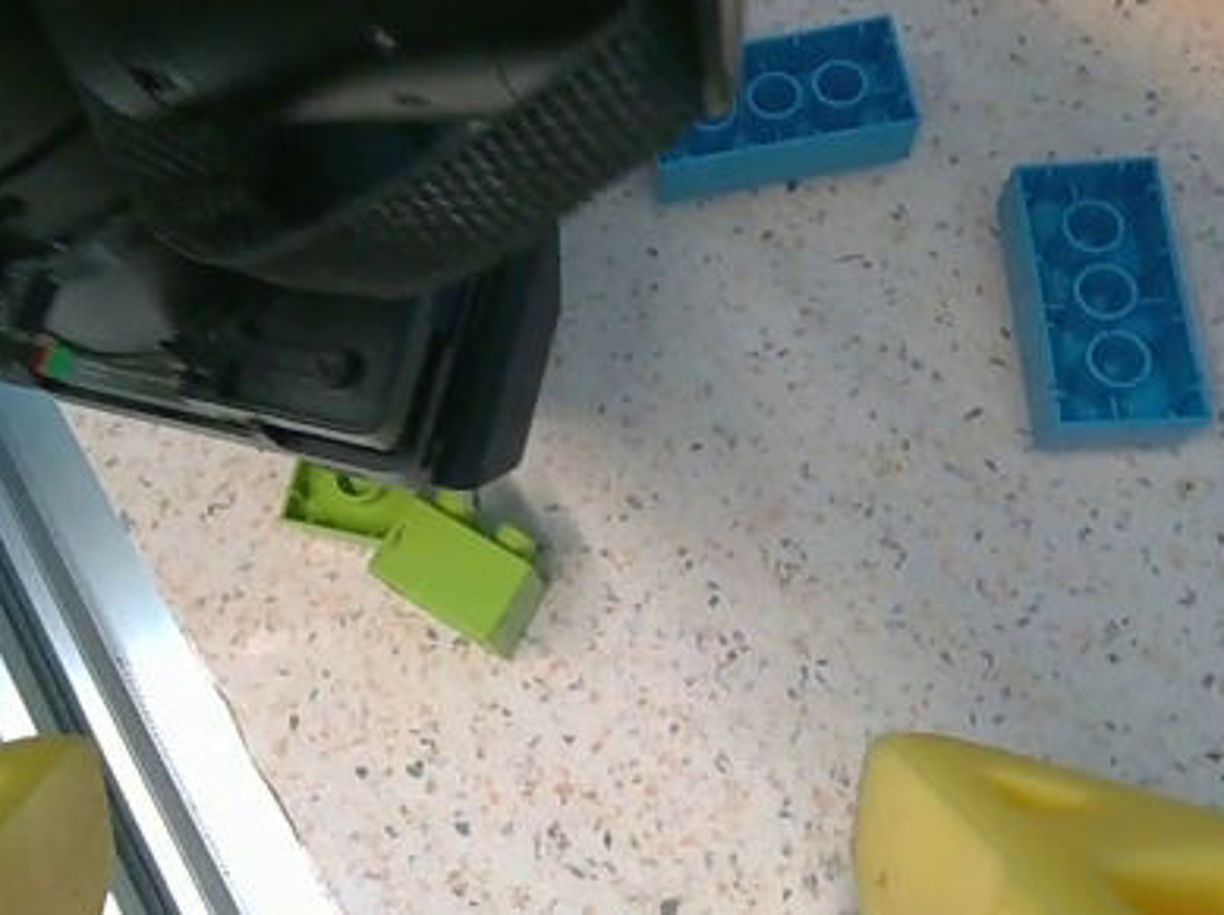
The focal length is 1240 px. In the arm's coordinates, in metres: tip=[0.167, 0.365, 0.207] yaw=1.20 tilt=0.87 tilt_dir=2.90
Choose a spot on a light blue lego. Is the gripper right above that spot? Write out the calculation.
Light blue lego: at (1118, 375)
Where the gripper would land: (619, 838)
Error right in the image ≈ 0.116 m
Error up in the image ≈ 0.092 m
Image right, in the arm's axes = (cos(yaw), sin(yaw)) = (cos(1.20), sin(1.20)) = (0.362, 0.932)
Image up, in the arm's axes = (-sin(yaw), cos(yaw)) = (-0.932, 0.362)
Move = error right × image right + error up × image up = 0.116 × (0.362, 0.932) + 0.092 × (-0.932, 0.362) = (-0.044, 0.141) m
New position = tip + move = (0.167, 0.365) + (-0.044, 0.141) = (0.123, 0.506) m
Distance to move = √((-0.044)² + 0.141²) = 0.148 m
Lined up (within 0.02 m)? 0.148 ≥ 0.02, so no
